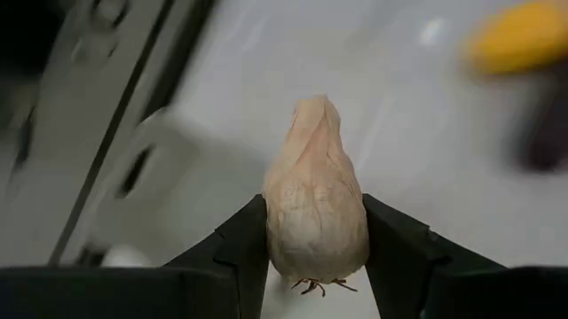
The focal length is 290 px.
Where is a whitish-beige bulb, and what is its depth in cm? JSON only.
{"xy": [315, 208], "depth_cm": 8.4}
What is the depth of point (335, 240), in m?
0.083
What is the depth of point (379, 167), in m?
0.264
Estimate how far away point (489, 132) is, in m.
0.239
